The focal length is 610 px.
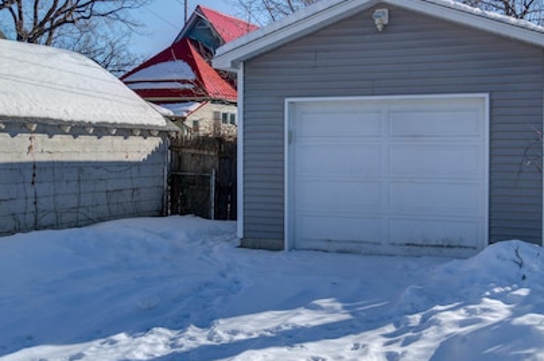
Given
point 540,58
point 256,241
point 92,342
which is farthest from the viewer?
point 256,241

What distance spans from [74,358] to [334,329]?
2116 millimetres

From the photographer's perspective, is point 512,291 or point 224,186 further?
point 224,186

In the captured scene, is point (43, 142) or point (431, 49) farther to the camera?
point (43, 142)

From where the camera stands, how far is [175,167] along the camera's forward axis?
13214 millimetres

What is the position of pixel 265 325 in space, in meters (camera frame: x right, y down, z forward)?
(-0.05, 1.29, 5.51)

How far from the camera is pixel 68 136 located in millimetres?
10790

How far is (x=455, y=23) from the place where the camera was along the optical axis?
809 cm

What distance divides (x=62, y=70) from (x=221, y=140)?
356 centimetres

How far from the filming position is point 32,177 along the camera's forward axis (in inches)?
397

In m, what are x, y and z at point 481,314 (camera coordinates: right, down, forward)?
(1.83, 1.17, 5.26)

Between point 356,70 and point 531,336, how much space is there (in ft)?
17.3

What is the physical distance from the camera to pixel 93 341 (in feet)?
17.0

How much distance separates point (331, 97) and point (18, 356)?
18.0ft

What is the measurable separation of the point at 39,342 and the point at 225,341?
1511mm

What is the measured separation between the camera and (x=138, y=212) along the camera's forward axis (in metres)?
12.3

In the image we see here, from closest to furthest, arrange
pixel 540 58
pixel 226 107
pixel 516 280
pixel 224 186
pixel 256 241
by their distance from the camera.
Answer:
1. pixel 516 280
2. pixel 540 58
3. pixel 256 241
4. pixel 224 186
5. pixel 226 107

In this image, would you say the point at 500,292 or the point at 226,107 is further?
the point at 226,107

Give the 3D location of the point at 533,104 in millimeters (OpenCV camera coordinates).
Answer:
(3456, -1004, 7793)

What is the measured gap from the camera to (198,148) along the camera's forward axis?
1293 cm

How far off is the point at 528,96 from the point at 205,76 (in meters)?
16.2

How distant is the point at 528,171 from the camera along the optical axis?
7.85m

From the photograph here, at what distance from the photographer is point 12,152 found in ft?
32.1
